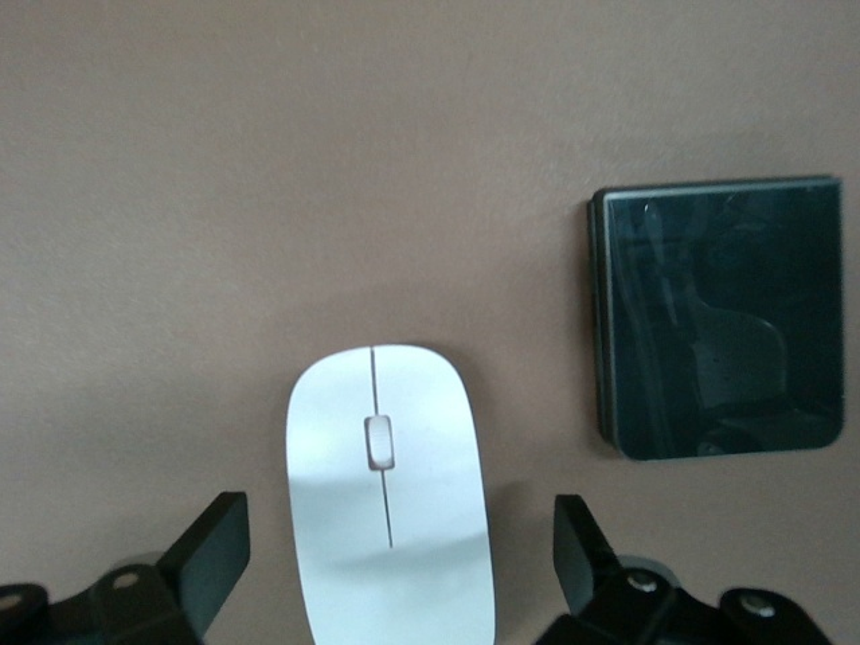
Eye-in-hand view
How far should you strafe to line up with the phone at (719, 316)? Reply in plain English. 96mm right to line up with the phone at (719, 316).
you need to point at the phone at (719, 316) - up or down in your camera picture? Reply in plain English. Looks like up.
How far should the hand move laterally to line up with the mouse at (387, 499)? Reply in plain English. About 3mm left, I think.
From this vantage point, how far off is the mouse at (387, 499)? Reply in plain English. The camera is 147mm from the mouse at (387, 499).
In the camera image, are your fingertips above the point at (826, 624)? Yes.
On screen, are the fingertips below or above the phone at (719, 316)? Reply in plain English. In the image, the fingertips are below the phone at (719, 316).
